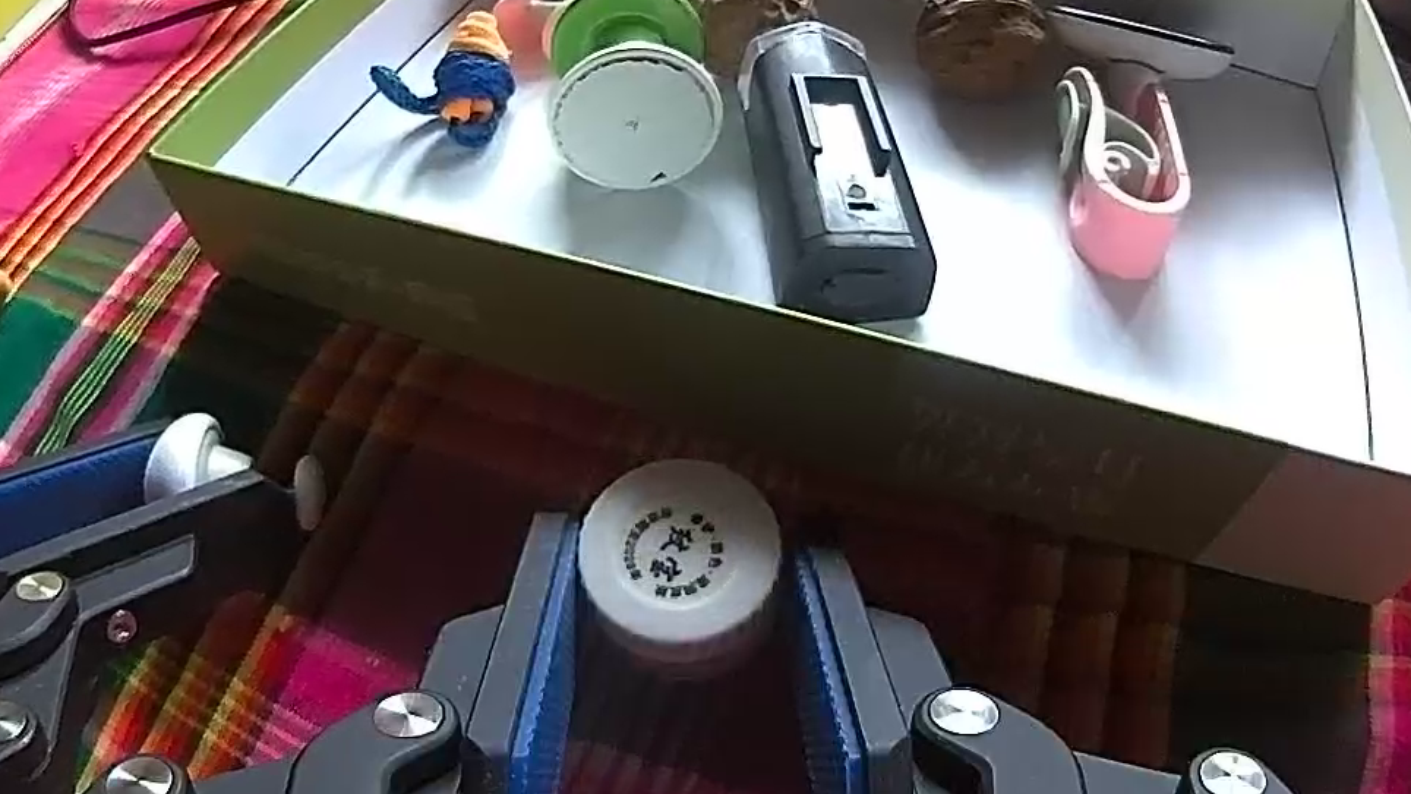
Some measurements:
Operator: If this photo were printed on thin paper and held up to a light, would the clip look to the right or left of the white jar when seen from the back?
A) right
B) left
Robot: B
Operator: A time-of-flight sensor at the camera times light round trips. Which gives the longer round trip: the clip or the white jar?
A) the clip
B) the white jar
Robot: A
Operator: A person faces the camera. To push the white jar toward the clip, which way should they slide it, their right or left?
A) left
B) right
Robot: A
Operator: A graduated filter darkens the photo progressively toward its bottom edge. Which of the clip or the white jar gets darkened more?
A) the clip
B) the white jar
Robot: B
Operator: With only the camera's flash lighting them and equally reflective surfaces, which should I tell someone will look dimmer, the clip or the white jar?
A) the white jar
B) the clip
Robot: B
